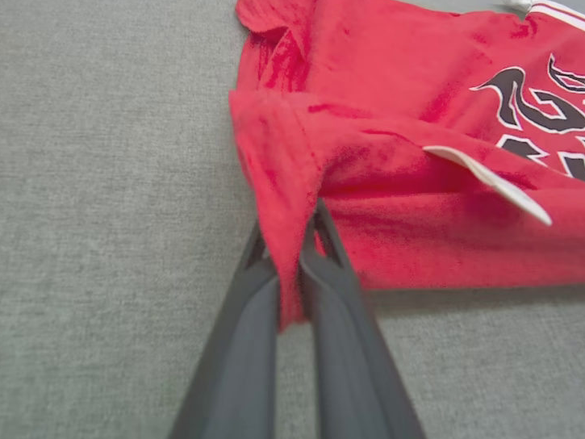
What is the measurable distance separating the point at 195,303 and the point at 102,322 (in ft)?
0.094

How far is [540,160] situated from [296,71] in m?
0.133

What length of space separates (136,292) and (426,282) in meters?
0.100

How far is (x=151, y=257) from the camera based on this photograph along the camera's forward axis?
141mm

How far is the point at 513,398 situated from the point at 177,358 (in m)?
0.110

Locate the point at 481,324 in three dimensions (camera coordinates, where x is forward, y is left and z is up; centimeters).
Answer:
(14.5, -6.9, -3.8)

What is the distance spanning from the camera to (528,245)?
14.5 cm

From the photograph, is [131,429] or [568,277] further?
[568,277]

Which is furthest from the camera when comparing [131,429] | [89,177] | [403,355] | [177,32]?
[177,32]

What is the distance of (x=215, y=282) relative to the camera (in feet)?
0.459

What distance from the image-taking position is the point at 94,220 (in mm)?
146

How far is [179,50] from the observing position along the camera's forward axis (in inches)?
8.40

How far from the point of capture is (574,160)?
196 mm

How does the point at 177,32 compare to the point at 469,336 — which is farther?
the point at 177,32

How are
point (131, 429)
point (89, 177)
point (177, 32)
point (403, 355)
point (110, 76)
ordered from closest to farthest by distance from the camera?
point (131, 429) < point (403, 355) < point (89, 177) < point (110, 76) < point (177, 32)

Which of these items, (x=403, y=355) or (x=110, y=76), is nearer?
(x=403, y=355)

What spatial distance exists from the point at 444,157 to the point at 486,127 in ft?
0.296

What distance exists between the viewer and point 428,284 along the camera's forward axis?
0.143 m

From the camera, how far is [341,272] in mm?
79

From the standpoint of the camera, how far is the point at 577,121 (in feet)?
0.719

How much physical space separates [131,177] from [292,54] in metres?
0.111

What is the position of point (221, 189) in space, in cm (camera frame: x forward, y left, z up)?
(16.0, 2.8, 1.3)

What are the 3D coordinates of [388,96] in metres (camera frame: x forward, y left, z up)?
(0.201, -0.051, 0.065)
